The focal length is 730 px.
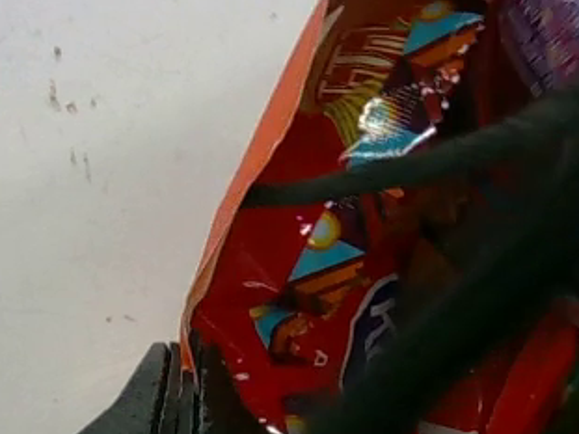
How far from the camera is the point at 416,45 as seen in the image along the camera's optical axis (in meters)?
0.170

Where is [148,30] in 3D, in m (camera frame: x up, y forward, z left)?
(0.114, 0.448, 0.087)

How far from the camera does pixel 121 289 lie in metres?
0.412

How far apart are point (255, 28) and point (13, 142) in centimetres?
16.3

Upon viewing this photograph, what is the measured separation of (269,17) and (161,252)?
6.10 inches

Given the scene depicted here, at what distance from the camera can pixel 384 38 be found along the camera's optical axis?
174mm

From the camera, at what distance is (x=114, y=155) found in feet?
1.415

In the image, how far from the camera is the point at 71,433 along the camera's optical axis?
394 millimetres

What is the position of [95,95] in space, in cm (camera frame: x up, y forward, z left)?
(7.4, 44.1, 11.9)

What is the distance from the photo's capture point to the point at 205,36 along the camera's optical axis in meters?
0.445

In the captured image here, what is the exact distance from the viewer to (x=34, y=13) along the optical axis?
1.497ft

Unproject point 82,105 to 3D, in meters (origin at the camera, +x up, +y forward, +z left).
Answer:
(0.068, 0.440, 0.127)

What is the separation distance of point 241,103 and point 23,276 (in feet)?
0.541

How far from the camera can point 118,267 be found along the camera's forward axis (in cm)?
41.6

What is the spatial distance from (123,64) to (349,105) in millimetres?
301

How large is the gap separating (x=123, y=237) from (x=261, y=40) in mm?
143

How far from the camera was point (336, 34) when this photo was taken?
17.9cm
